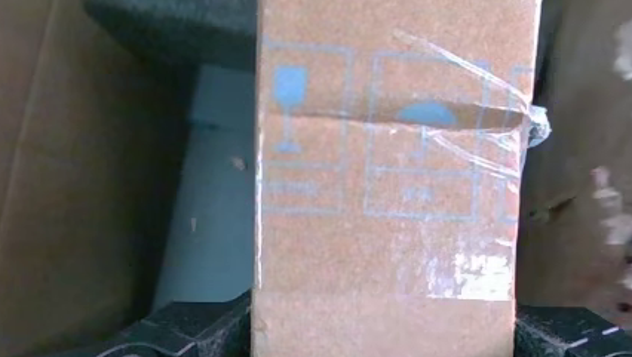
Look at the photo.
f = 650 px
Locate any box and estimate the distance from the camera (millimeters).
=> (390,261), 123 mm
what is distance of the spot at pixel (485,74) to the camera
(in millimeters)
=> Approx. 123 mm.
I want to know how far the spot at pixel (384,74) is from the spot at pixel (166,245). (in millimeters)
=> Approx. 368 mm.
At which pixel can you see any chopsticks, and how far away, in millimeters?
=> I can't tell, because I don't see any chopsticks.
